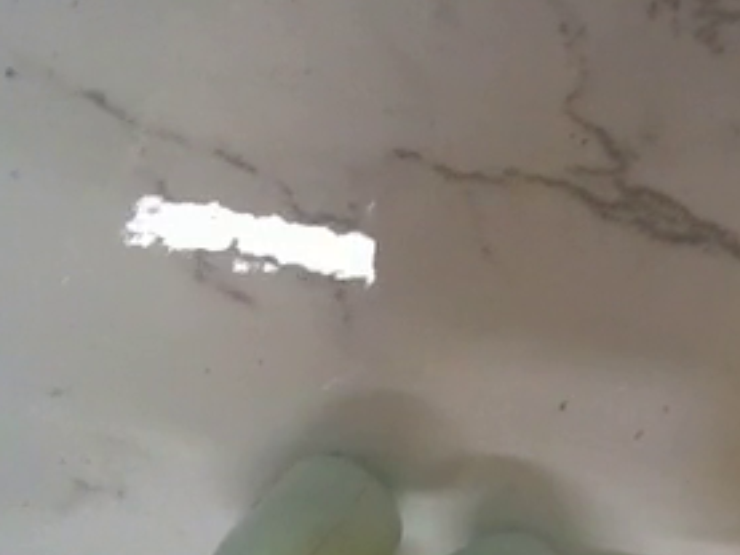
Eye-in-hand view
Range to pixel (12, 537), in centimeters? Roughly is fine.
Around 13 cm
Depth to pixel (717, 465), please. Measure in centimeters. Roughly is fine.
Around 10 cm
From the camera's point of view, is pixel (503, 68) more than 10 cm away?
No
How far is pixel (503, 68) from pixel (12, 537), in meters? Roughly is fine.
Around 0.08 m
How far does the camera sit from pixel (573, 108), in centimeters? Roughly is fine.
Around 8 cm
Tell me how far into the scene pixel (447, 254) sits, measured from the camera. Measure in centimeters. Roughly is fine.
Around 9 cm
